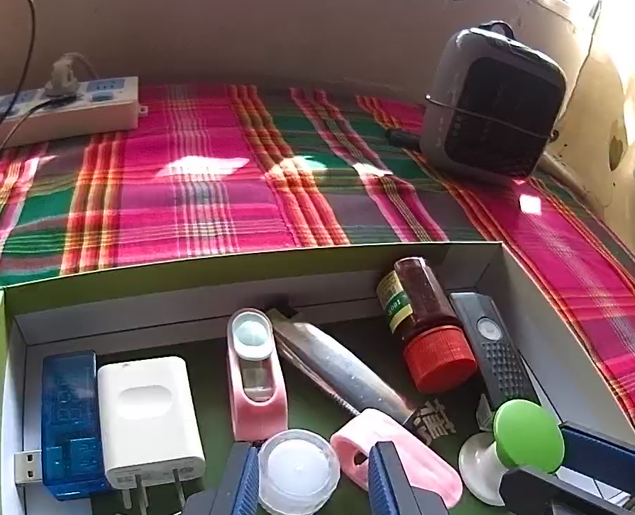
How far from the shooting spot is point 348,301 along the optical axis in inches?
7.94

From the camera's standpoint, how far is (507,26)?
0.341m

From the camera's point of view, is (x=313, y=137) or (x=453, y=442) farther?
(x=313, y=137)

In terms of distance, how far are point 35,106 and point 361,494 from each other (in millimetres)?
340

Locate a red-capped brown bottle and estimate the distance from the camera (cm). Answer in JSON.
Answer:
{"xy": [425, 322], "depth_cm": 17.3}

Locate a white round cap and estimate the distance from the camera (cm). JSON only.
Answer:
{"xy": [299, 472], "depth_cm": 12.4}

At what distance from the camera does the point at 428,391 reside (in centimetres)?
17.1

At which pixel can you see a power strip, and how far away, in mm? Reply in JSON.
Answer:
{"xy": [13, 127], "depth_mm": 256}

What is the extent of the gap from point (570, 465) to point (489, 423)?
4.0 centimetres

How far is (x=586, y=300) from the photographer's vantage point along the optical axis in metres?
0.275

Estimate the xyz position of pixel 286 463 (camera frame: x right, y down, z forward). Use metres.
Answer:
(-0.010, 0.064, 0.125)

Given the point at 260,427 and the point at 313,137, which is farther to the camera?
the point at 313,137

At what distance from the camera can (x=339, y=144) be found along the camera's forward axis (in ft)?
1.200

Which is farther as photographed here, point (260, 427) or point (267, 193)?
point (267, 193)

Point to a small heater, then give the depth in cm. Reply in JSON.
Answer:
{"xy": [492, 103], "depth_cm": 32.5}

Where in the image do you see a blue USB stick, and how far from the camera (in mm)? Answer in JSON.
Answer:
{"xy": [70, 421], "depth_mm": 120}

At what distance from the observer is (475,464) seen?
0.151 meters

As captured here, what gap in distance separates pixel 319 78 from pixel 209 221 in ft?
1.048

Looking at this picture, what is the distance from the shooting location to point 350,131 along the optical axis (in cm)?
39.6

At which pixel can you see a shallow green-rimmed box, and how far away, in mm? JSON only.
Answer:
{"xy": [240, 267], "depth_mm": 174}

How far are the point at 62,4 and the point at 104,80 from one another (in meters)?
0.141

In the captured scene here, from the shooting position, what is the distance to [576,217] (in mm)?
393

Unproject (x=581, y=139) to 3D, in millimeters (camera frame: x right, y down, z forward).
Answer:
(383, -193, 546)
